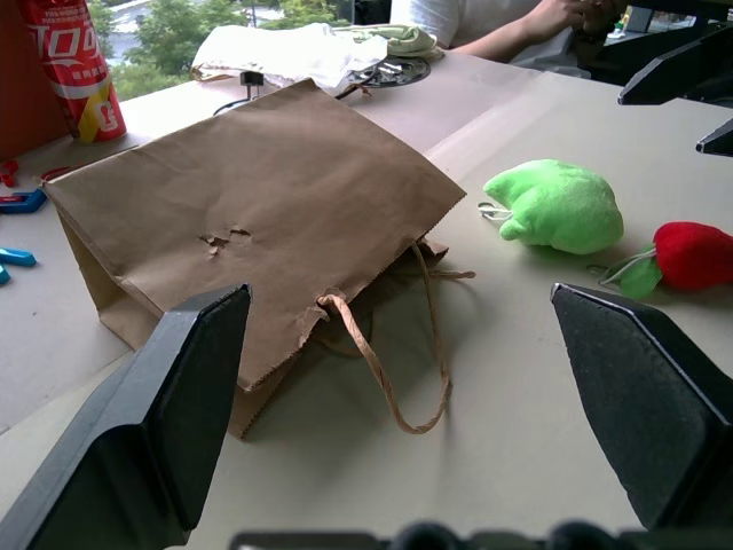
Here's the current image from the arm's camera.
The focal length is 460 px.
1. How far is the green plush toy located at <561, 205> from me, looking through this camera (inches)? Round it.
12 in.
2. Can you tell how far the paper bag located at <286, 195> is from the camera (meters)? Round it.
0.28 m.
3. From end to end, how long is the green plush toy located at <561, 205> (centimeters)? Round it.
10 cm.
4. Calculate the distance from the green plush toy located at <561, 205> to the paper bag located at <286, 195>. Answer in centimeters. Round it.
19 cm.
